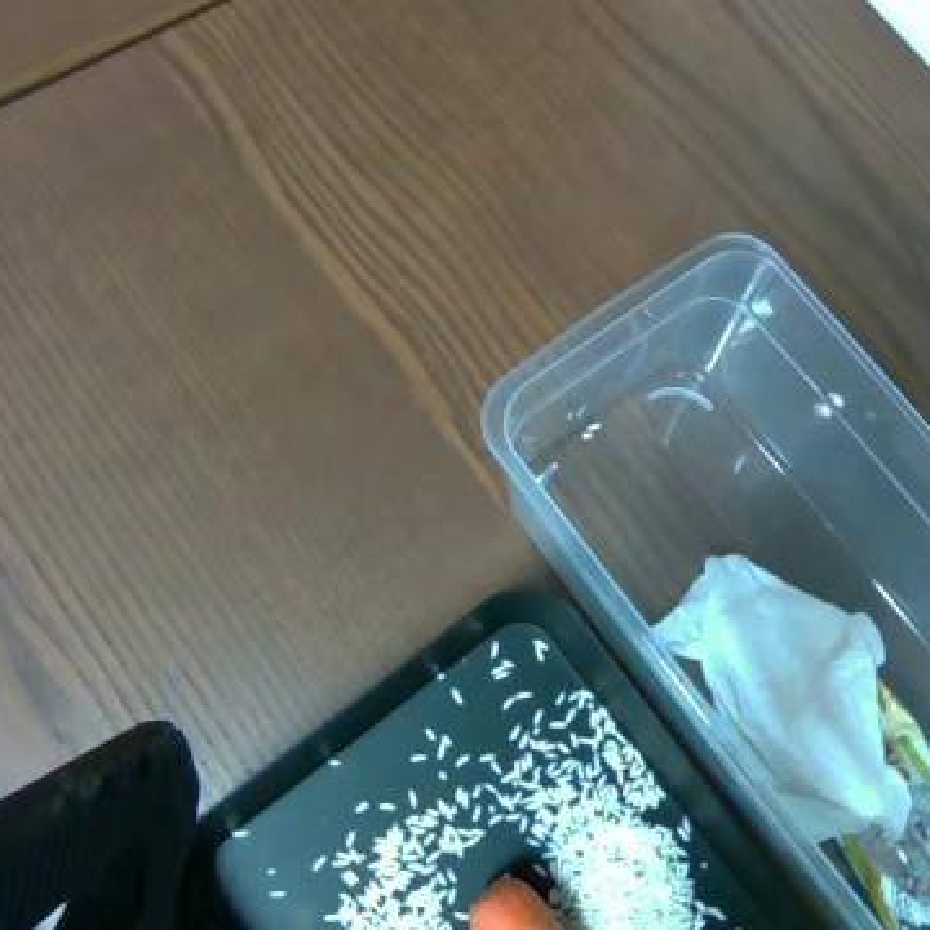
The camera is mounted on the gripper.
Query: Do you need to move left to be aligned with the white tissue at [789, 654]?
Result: no
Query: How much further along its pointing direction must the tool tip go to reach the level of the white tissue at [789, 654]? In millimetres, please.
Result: approximately 214 mm
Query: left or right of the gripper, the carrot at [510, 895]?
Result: left
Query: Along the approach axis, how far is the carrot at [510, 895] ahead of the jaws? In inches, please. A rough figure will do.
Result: approximately 5 in
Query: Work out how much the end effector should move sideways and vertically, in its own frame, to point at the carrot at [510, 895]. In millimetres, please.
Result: left: 30 mm; down: 210 mm
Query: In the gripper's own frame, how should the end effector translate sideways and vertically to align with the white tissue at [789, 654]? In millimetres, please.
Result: right: 85 mm; down: 157 mm
